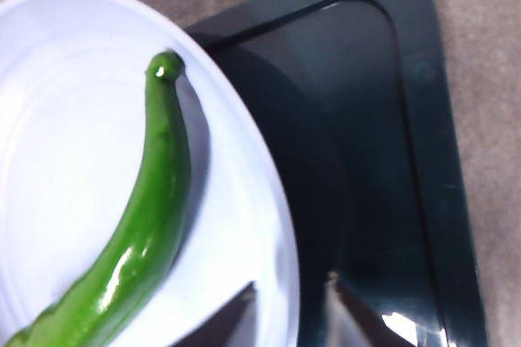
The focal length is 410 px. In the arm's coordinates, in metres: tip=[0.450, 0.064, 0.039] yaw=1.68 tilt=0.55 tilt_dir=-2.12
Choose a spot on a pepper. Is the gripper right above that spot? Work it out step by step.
Pepper: pixel (71, 332)
Where the gripper would land: (292, 291)
Gap right in the picture: about -0.083 m
Gap up in the picture: about -0.021 m
Picture right, in the arm's axes = (cos(yaw), sin(yaw)) = (cos(1.68), sin(1.68)) = (-0.109, 0.994)
Picture up, in the arm's axes = (-sin(yaw), cos(yaw)) = (-0.994, -0.109)
Move = gap right * picture right + gap up * picture up = -0.083 * (-0.109, 0.994) + (-0.021) * (-0.994, -0.109) = (0.030, -0.080) m
Goal = tip + move = (0.450, 0.064) + (0.030, -0.080) = (0.480, -0.016) m
Length of the move = sqrt(0.030^2 + (-0.080)^2) = 0.085 m
Lined up (within 0.02 m)? 0.085 >= 0.02, so no
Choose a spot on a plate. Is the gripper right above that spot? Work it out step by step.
Plate: pixel (74, 54)
Where the gripper would land: (292, 291)
Gap right in the picture: about -0.094 m
Gap up in the picture: about 0.086 m
Picture right, in the arm's axes = (cos(yaw), sin(yaw)) = (cos(1.68), sin(1.68)) = (-0.109, 0.994)
Picture up, in the arm's axes = (-sin(yaw), cos(yaw)) = (-0.994, -0.109)
Move = gap right * picture right + gap up * picture up = -0.094 * (-0.109, 0.994) + 0.086 * (-0.994, -0.109) = (-0.075, -0.103) m
Goal = tip + move = (0.450, 0.064) + (-0.075, -0.103) = (0.375, -0.039) m
Length of the move = sqrt((-0.075)^2 + (-0.103)^2) = 0.127 m
Lined up (within 0.02 m)? 0.127 >= 0.02, so no
